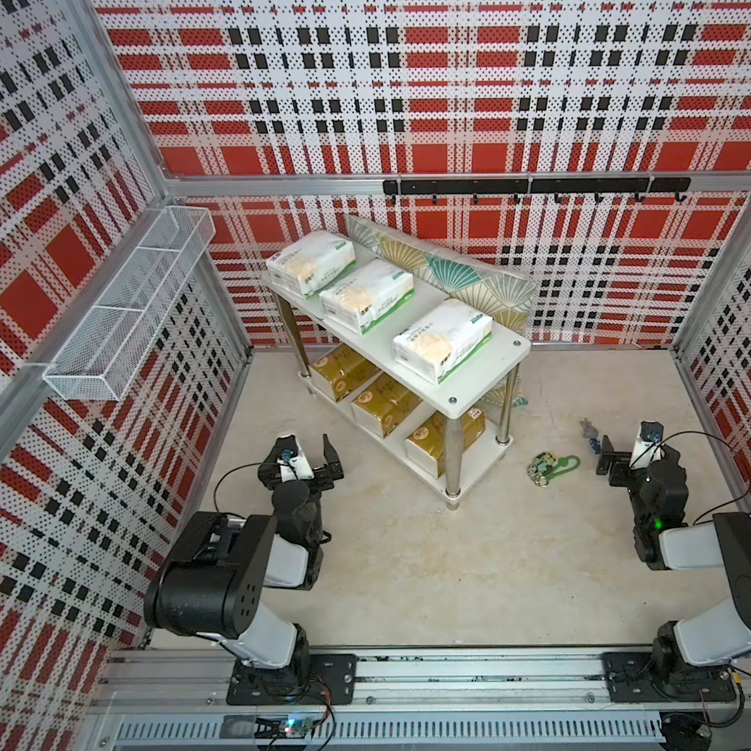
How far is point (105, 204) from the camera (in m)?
0.781
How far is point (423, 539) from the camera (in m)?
0.905
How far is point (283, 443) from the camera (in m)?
0.768
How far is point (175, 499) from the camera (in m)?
0.973
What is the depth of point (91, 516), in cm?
74.0
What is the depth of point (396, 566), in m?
0.875
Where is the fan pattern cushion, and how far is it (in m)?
(510, 294), 0.808 m
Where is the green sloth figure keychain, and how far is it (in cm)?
(544, 467), 98.9 cm
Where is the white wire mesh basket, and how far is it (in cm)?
(98, 363), 69.3 cm
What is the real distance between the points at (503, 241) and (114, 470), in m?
0.885
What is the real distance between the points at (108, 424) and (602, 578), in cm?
91.4
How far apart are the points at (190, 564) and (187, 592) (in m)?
0.033
